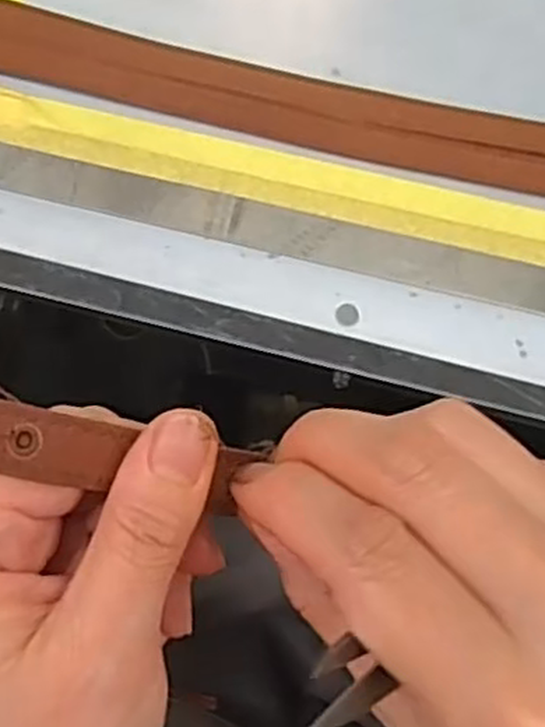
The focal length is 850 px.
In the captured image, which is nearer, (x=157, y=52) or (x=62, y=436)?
(x=62, y=436)

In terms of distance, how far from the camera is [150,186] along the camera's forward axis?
1.114 ft

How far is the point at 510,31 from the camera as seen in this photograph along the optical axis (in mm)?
375

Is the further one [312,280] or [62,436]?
[312,280]

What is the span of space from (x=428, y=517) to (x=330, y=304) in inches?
6.99

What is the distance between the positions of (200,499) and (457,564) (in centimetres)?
5.6

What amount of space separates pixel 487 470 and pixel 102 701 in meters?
0.09

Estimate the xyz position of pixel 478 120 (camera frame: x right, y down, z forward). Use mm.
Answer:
(84, -100, 361)

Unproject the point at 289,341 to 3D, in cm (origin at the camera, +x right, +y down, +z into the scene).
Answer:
(0.6, -0.8, 33.0)

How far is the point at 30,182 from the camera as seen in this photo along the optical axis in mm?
336

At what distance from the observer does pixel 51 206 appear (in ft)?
1.10

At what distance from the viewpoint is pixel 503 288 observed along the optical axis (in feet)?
1.12

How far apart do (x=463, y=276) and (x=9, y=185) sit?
0.18 meters

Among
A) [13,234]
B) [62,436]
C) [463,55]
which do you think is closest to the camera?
[62,436]

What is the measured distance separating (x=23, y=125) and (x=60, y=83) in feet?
0.08

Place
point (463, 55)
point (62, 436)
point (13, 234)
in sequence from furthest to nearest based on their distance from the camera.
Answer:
point (463, 55) > point (13, 234) > point (62, 436)

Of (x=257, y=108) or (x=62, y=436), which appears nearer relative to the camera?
(x=62, y=436)

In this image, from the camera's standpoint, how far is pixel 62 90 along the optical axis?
34.6cm

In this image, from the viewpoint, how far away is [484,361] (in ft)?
1.09

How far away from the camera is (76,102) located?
1.132 ft

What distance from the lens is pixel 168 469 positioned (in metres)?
0.18

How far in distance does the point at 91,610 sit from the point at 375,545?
60mm

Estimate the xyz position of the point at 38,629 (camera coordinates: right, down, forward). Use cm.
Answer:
(-4.9, 5.5, 17.3)
